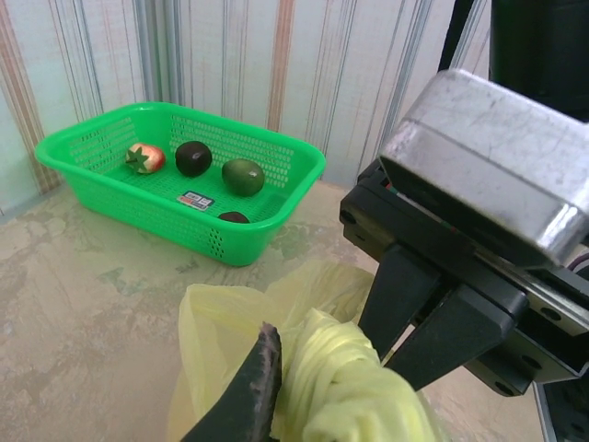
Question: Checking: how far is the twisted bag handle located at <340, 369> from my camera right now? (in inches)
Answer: Close to 3.6 inches.

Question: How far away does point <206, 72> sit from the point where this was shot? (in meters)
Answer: Point <206, 72> sits about 0.730 meters away.

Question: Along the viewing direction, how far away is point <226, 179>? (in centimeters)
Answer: Somewhere near 59.6 centimeters.

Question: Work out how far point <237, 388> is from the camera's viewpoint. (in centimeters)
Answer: Estimated at 7.3 centimeters.

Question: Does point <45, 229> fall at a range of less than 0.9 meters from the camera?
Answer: yes

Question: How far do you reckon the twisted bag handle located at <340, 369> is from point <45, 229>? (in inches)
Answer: My estimate is 21.2 inches.

